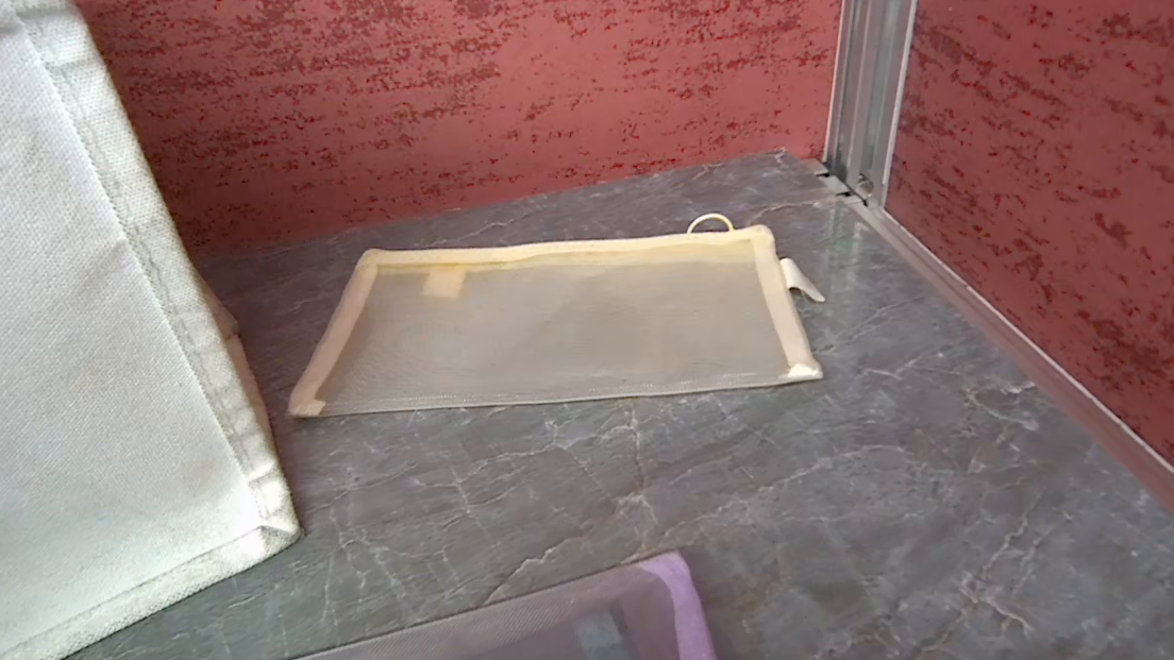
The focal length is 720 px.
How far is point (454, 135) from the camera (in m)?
0.454
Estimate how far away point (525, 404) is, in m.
0.311
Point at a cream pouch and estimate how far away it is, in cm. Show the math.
Position in the image: (556, 323)
Edges: (322, 335), (794, 305)
Size in pixels = sqrt((794 - 322)**2 + (335 - 305)**2) = 473 px
Physical size ~ 22.7 cm
Depth = focal length * physical size / size in pixels = 720 * 22.7 / 473 = 34.6 cm
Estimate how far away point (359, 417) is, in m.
0.315
